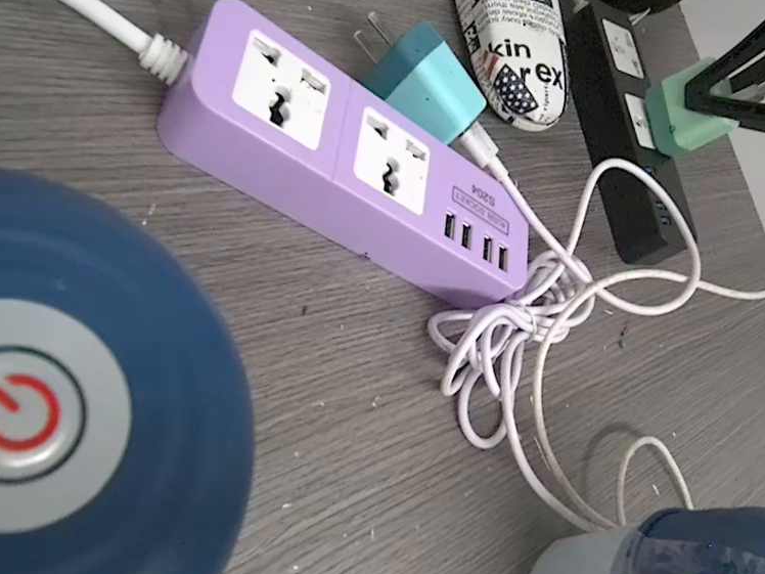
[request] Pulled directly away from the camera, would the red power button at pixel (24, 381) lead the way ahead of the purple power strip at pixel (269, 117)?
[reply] No
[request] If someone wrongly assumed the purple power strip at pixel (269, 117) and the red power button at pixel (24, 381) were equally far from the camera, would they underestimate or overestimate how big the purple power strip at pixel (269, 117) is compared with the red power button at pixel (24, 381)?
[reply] Underestimate
